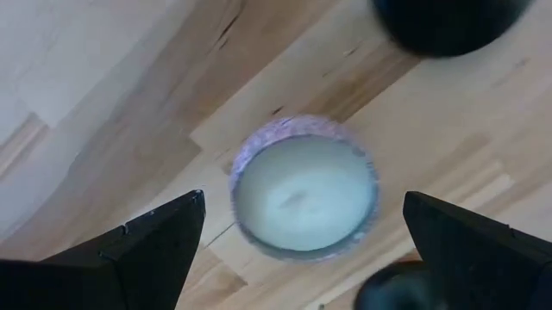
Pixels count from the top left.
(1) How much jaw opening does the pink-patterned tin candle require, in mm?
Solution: 59 mm
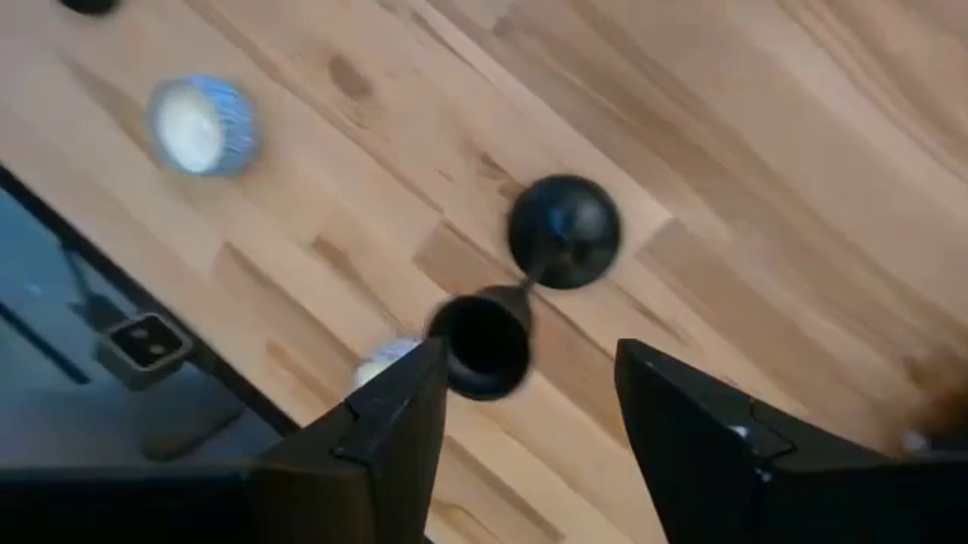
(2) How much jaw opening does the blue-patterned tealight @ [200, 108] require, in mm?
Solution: 69 mm
